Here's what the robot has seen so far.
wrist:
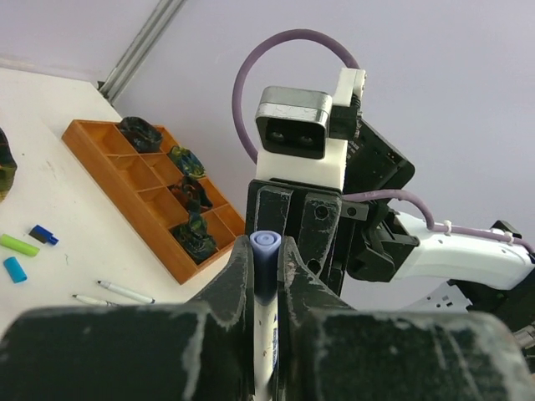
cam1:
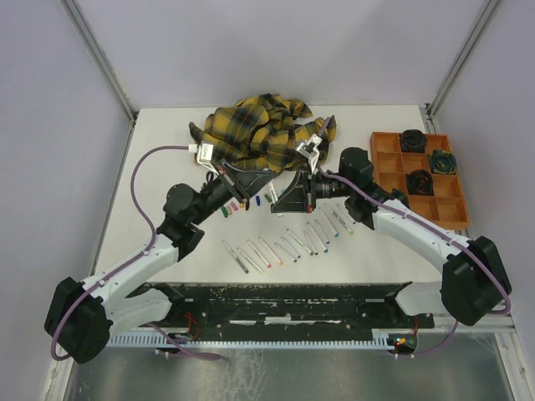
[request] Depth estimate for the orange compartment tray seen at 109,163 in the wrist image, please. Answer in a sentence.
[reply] It's roughly 55.9 centimetres from the lens.
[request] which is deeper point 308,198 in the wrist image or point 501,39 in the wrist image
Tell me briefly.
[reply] Looks like point 501,39 in the wrist image.
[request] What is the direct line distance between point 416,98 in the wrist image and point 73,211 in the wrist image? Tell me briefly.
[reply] roughly 67.2 centimetres
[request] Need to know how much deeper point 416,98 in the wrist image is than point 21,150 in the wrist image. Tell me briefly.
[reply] 17.0 centimetres more distance.
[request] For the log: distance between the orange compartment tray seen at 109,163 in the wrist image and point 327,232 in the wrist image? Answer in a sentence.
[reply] The distance is about 48.7 centimetres.
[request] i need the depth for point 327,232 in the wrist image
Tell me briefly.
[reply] Around 19.6 centimetres.
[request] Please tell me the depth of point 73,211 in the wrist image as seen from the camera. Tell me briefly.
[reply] 49.8 centimetres or so.
